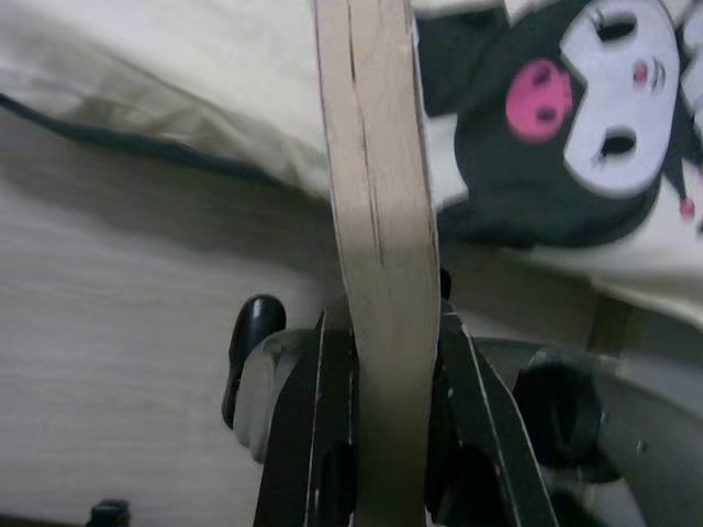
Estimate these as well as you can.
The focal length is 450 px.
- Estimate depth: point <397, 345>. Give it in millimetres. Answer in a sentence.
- From where the picture was taken, point <397, 345> is about 72 mm away.
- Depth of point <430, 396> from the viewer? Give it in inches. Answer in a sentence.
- The range from the camera to point <430, 396> is 2.9 in.
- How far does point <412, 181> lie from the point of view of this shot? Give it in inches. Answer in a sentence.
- Point <412, 181> is at a depth of 2.8 in.
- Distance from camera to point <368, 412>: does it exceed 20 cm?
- No
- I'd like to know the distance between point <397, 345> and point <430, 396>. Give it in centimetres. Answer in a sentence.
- The segment joining point <397, 345> and point <430, 396> has a length of 1.1 cm.
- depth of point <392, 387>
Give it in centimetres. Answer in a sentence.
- The distance from the camera to point <392, 387> is 7.3 cm.
